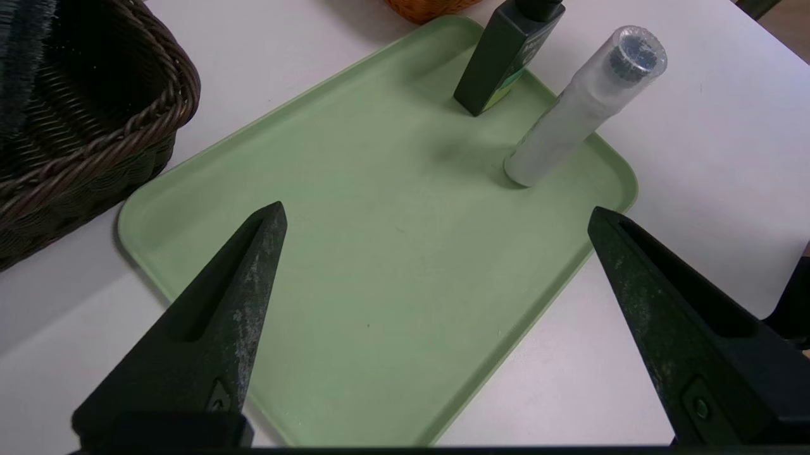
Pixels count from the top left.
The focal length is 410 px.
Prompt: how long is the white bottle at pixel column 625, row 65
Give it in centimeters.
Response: 14.7 centimetres.

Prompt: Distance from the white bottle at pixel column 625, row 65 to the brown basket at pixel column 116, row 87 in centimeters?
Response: 35.4 centimetres.

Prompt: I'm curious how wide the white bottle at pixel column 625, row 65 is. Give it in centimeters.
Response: 3.5 centimetres.

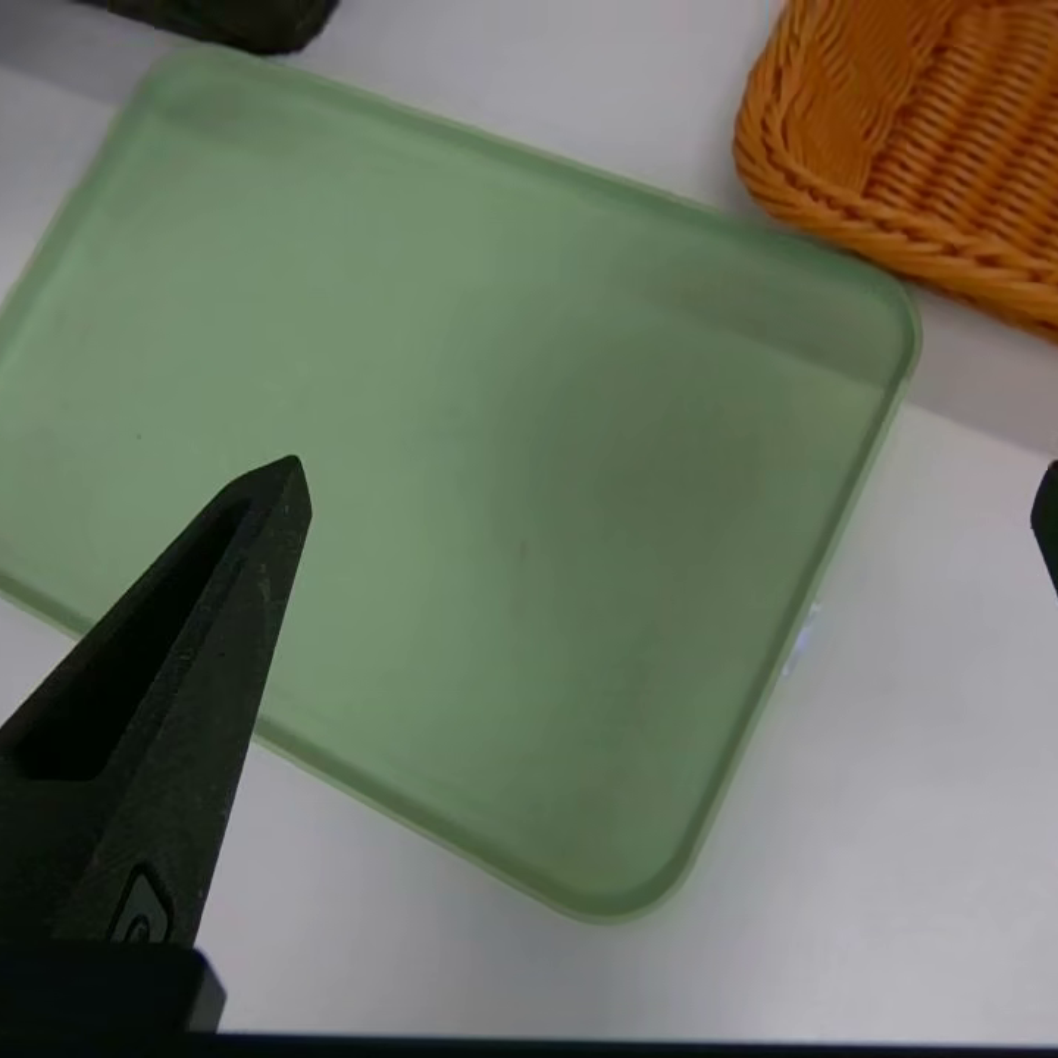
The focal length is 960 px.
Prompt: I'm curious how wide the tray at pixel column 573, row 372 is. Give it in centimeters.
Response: 26.9 centimetres.

